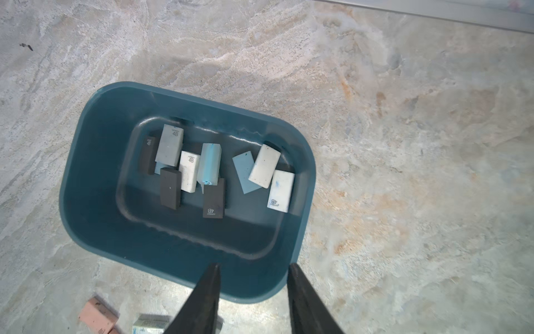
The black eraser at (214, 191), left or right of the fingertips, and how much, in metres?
It comes to 0.050m to the left.
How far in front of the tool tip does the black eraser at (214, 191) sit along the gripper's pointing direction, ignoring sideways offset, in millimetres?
123mm more.
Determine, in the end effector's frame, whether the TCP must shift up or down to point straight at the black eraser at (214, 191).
The gripper should go down.
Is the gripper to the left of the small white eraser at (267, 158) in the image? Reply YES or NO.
YES
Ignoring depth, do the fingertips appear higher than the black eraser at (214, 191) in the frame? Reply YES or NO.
NO.
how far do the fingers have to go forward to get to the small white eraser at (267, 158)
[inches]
5.6in from the fingertips.
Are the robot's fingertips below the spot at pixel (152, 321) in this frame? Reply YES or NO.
NO.
